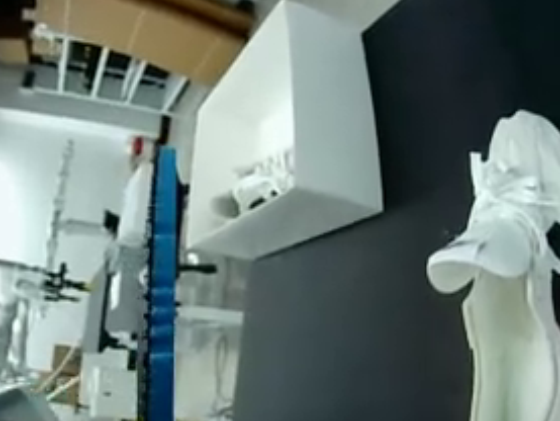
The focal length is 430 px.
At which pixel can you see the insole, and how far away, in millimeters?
(160,385), 86 millimeters

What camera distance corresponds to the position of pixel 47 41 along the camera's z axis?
4.023 metres

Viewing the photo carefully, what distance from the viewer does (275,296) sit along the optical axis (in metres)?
0.744

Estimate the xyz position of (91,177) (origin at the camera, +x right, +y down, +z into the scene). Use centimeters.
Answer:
(-229.1, -46.0, 493.1)

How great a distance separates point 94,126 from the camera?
16.499 ft

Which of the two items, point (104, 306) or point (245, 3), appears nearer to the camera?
point (104, 306)

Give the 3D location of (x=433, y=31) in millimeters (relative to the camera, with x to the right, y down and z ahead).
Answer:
(214, -236, 508)

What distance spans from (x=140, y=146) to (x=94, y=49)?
1.487 meters

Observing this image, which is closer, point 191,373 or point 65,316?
point 191,373

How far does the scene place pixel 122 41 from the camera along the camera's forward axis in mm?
3475

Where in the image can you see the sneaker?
(536,302)

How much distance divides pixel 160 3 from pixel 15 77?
276.7 cm

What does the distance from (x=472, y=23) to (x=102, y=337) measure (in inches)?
112.81

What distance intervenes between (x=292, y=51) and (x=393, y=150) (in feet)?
0.594

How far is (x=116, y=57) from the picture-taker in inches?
187.91

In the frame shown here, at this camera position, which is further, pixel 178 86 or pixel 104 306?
pixel 178 86

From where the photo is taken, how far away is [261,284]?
2.631ft

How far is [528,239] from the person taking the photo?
26.1 centimetres

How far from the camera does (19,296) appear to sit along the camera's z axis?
4.632 feet
